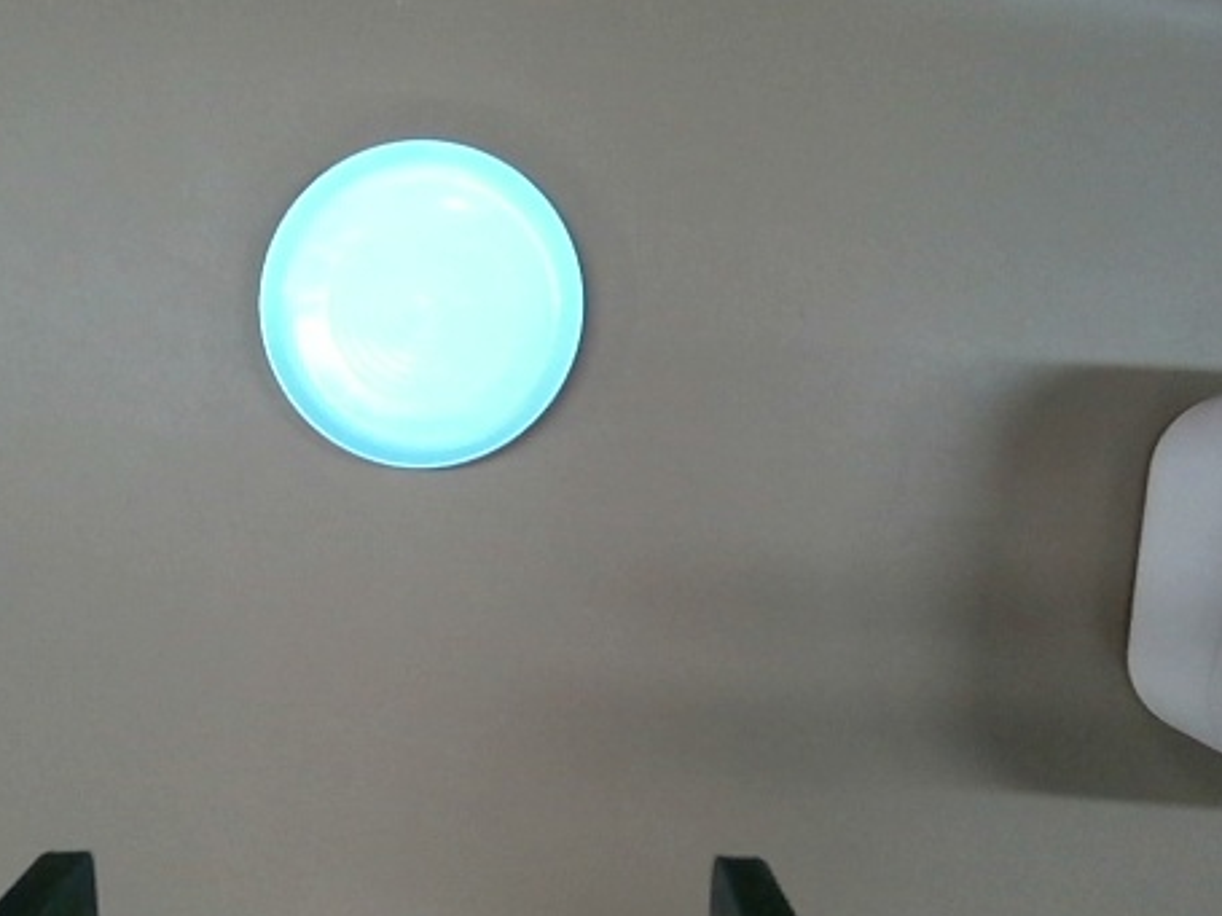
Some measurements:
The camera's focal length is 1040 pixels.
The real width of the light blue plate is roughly 7 in.
